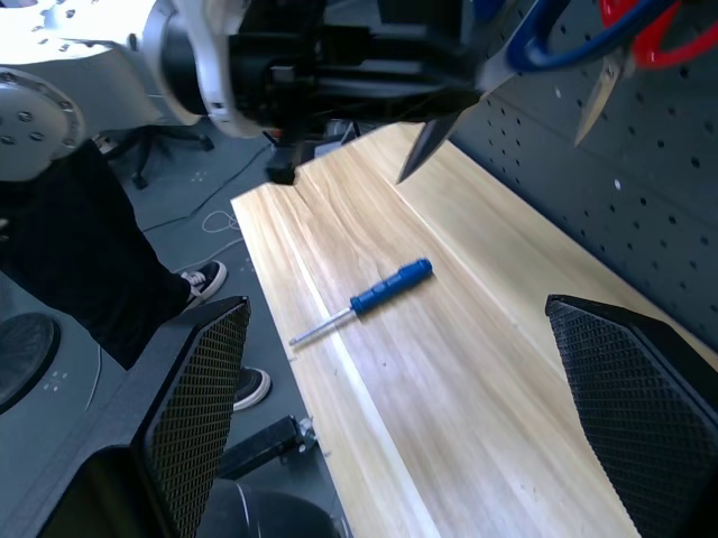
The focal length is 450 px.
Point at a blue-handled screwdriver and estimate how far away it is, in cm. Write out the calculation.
Location: (417, 271)
Edges: (290, 342), (430, 264)
Apparent size = sqrt((430 - 290)^2 + (342 - 264)^2) = 160 px
Real size: about 15.1 cm
Depth = focal length * real size / apparent size = 450 * 15.1 / 160 = 42.5 cm
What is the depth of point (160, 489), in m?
0.060
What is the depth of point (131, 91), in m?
0.199
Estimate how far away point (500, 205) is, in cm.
47.7
